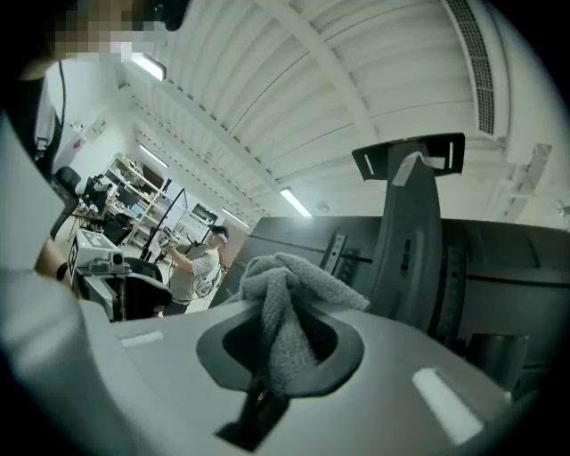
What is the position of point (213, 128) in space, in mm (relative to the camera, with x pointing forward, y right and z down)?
(1614, -1069, -1463)

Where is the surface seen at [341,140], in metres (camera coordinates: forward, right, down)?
(1.219, 0.598, -0.910)

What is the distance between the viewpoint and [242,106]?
4.199 feet

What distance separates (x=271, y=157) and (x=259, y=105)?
77.4cm

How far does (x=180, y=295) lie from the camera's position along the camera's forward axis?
40.56 inches

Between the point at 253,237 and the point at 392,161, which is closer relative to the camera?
the point at 392,161

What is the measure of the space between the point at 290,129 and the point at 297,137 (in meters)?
0.127

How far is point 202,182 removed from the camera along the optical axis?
13.137 ft

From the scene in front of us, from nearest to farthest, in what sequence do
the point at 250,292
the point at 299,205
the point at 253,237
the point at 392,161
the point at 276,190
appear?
the point at 250,292, the point at 392,161, the point at 253,237, the point at 299,205, the point at 276,190

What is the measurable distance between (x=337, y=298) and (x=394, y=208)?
0.496ft

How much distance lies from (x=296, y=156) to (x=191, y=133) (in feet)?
7.173

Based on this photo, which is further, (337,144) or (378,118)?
(337,144)

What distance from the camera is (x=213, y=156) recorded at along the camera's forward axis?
8.137 ft

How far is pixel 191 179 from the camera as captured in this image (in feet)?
12.723

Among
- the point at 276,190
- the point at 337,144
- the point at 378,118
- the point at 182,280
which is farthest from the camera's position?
the point at 276,190

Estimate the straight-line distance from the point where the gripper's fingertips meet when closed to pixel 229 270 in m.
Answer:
0.530

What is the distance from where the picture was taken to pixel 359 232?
280 millimetres

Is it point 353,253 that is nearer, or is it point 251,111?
point 353,253

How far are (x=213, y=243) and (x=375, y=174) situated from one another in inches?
60.52

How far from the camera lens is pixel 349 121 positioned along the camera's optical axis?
100.9 centimetres

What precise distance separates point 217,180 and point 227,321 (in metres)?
3.695

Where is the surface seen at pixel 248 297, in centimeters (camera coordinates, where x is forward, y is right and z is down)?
(9.4, -2.8, 5.4)

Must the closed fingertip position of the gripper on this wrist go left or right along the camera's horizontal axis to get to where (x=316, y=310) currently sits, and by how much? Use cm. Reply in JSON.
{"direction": "right", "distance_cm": 2.7}

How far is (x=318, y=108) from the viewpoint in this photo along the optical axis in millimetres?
1026

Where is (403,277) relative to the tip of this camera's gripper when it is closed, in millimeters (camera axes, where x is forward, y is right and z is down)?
(1, 130, 0)

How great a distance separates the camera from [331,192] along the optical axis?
2009 mm

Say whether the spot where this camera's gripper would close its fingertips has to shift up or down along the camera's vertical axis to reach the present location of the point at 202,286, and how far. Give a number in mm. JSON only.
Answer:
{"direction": "down", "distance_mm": 585}
